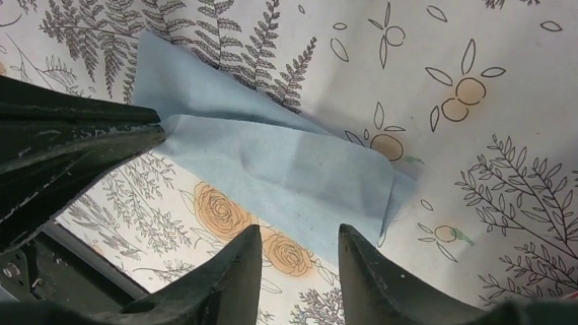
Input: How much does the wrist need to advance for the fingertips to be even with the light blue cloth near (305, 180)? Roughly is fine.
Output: Around 0.04 meters
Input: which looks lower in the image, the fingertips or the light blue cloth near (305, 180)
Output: The fingertips
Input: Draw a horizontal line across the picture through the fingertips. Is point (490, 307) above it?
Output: No
